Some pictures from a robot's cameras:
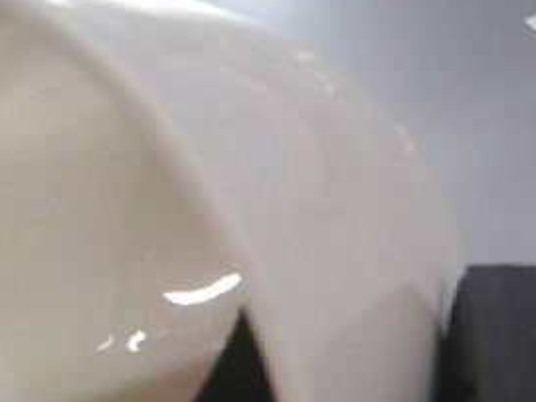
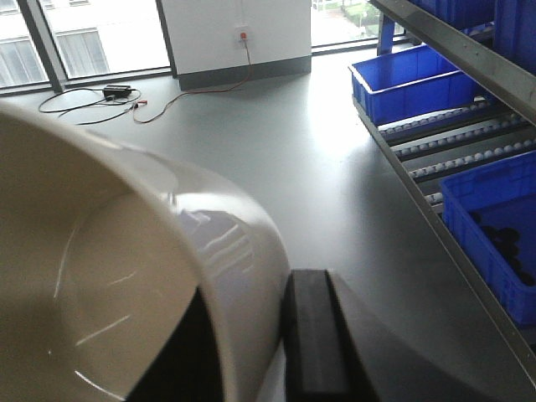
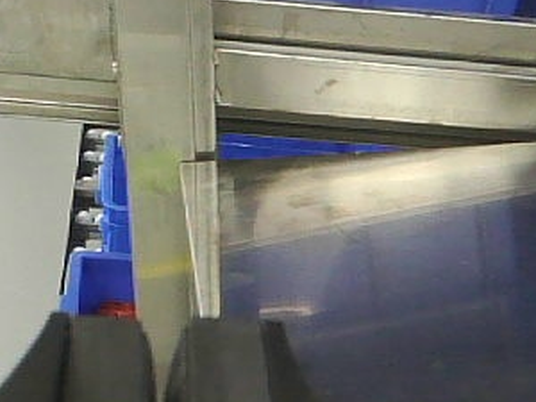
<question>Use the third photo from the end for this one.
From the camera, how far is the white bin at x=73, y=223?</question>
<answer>roughly 17.8 centimetres</answer>
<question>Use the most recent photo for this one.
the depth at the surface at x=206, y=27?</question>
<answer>roughly 56.8 centimetres</answer>
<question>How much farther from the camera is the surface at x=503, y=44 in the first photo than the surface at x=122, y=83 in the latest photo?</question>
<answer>127.9 centimetres</answer>
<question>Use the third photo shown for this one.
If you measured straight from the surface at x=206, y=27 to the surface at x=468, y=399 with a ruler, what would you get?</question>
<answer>roughly 31.0 centimetres</answer>
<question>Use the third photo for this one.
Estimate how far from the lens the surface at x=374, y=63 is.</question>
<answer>roughly 62.6 centimetres</answer>
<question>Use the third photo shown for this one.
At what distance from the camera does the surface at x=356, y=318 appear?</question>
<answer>roughly 39.9 centimetres</answer>
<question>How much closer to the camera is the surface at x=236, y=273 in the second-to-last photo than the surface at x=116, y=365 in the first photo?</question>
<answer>9.4 centimetres</answer>
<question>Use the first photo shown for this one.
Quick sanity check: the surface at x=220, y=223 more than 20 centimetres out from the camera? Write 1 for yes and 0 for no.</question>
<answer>0</answer>
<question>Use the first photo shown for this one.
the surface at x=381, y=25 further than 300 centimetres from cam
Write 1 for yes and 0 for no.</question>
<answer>0</answer>
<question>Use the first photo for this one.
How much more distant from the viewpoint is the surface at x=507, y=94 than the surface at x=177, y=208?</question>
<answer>roughly 157.1 centimetres</answer>
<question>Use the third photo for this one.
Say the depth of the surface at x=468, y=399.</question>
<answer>roughly 34.5 centimetres</answer>
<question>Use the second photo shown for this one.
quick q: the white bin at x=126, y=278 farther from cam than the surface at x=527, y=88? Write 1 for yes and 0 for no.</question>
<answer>0</answer>
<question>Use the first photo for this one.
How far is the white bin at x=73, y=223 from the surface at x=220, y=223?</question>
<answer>roughly 9.2 centimetres</answer>
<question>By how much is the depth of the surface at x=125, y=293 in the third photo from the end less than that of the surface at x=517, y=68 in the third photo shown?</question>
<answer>47.4 centimetres</answer>
